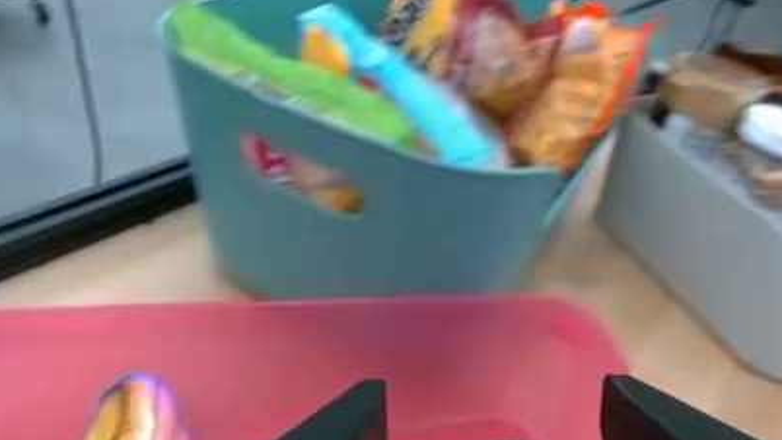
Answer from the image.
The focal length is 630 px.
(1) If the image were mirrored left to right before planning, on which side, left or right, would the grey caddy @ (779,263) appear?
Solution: left
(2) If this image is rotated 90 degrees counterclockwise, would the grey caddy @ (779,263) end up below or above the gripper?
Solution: above
